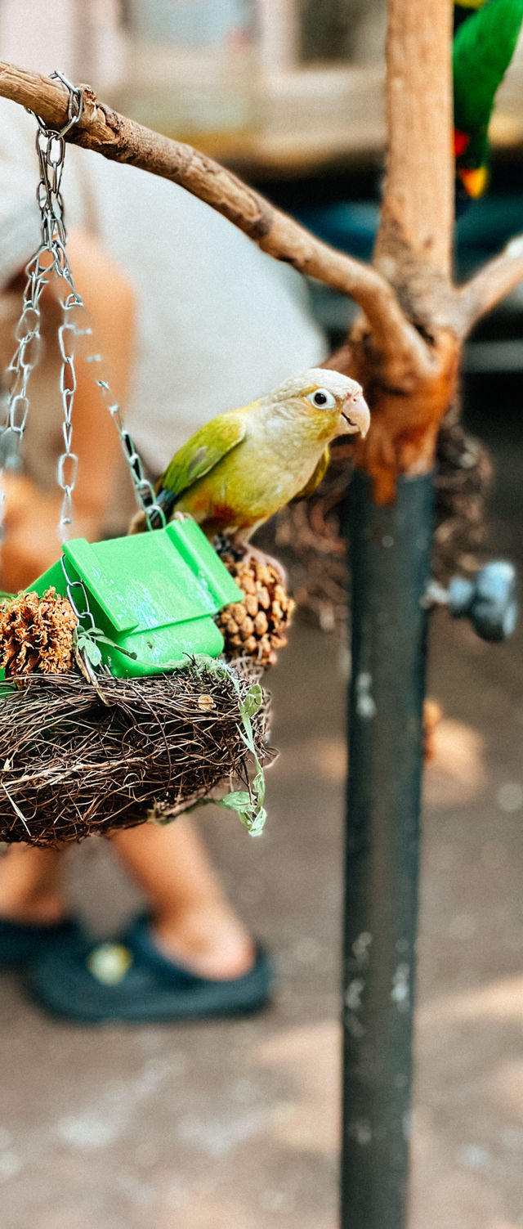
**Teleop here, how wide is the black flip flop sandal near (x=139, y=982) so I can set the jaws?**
~10.3 cm

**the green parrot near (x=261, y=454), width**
~5.8 cm

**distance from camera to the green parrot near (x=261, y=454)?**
~87.6 cm

